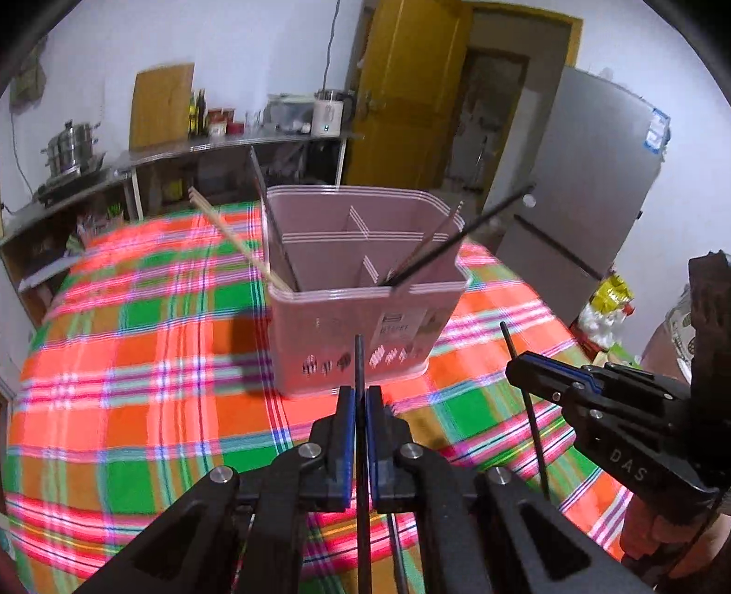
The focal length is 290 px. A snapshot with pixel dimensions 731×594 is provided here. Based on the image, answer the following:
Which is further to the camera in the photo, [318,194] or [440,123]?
[440,123]

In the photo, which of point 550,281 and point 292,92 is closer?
point 550,281

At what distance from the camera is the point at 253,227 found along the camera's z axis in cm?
44.5

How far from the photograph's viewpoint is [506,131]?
2.36 meters

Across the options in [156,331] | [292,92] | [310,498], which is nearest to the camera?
[310,498]

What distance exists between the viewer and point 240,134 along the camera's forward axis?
1141 mm

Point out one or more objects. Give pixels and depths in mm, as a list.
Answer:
- pale wooden chopstick (238, 243): 137 mm
- thin black chopstick (359, 367): 132 mm
- pink plastic divided utensil basket (361, 292): 172 mm

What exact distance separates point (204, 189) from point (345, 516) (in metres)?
1.58

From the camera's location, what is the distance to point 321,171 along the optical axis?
1.57 meters

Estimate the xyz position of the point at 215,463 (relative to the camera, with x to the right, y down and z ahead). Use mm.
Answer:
(-111, 120, 162)

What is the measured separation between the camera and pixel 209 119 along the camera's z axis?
1104mm

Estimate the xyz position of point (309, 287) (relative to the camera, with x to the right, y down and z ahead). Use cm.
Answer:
(-4.1, -0.7, 20.7)

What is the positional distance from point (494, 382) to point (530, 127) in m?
3.00

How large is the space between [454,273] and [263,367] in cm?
18.3

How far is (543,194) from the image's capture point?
3.148 feet

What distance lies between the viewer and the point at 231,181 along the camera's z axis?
4.443 feet

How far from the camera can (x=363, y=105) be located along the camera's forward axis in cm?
130.3

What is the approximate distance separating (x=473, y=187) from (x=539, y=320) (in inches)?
144.00
